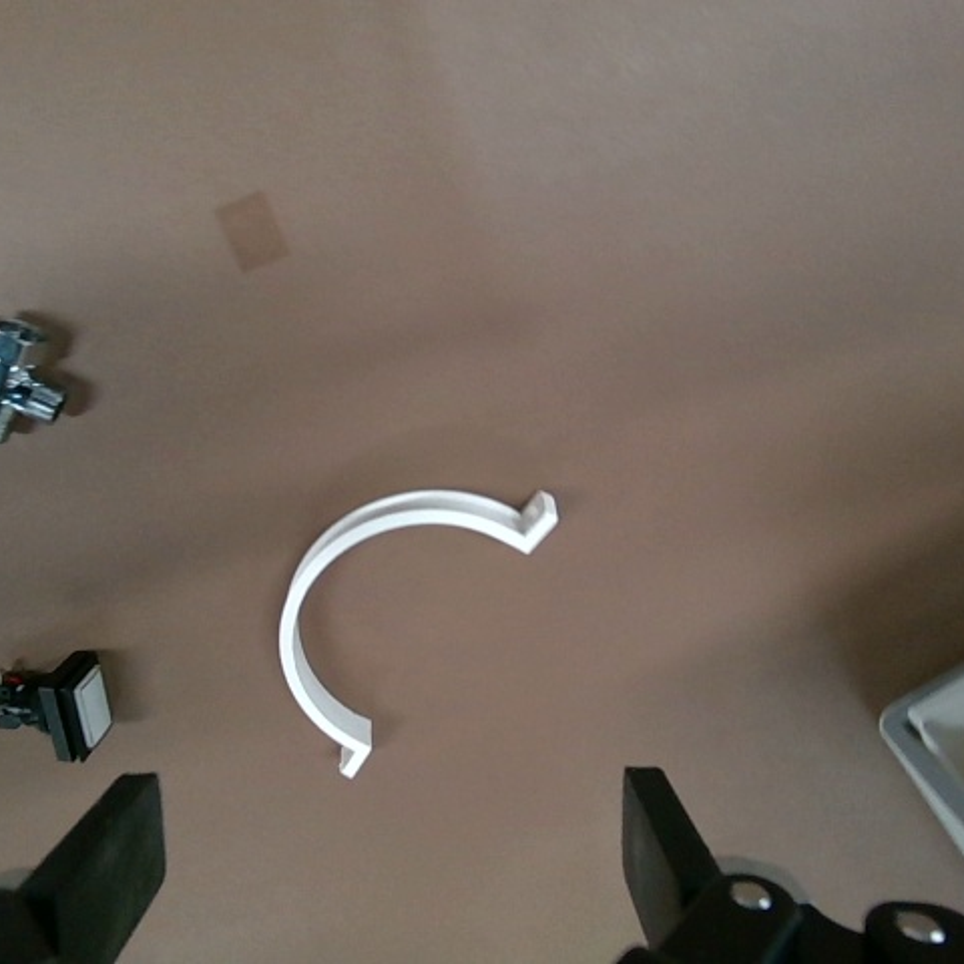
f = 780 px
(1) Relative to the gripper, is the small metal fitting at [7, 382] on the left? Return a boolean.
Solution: true
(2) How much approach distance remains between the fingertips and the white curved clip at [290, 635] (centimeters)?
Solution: about 24.2 cm
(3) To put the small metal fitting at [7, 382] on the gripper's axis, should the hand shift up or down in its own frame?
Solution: up
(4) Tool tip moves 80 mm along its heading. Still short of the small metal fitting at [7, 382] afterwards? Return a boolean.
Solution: true
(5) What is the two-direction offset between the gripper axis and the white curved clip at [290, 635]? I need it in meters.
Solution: left: 0.072 m and down: 0.035 m
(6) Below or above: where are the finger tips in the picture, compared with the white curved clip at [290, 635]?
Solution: below
